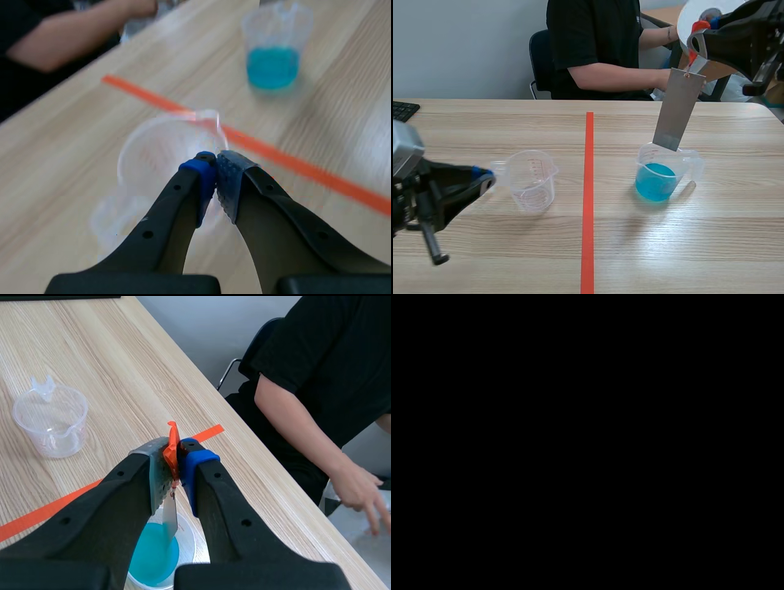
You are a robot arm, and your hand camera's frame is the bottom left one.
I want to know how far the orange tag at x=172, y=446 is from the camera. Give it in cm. 11.7 cm
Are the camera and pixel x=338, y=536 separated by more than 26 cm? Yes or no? Yes
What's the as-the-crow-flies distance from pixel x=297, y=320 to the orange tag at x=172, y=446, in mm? 523 mm
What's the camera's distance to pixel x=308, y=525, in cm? 46.6 cm
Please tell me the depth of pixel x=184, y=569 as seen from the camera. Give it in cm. 4.5 cm
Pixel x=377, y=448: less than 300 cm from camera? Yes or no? Yes
